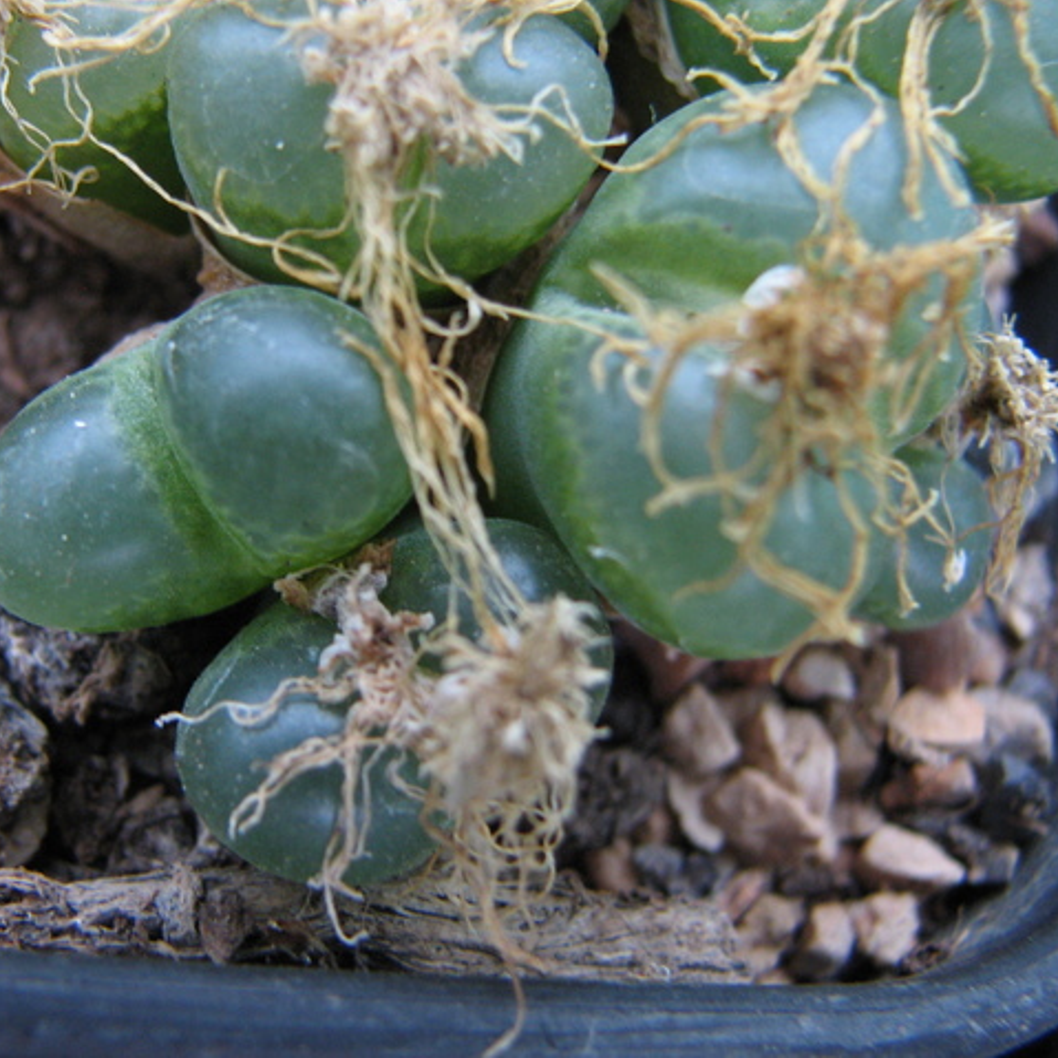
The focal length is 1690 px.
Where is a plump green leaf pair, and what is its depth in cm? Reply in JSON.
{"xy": [716, 422], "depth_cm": 5.3}
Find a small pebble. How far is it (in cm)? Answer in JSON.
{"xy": [767, 820], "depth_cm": 7.9}
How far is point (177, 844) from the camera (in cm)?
7.2
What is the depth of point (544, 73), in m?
0.060
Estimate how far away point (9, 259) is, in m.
0.082
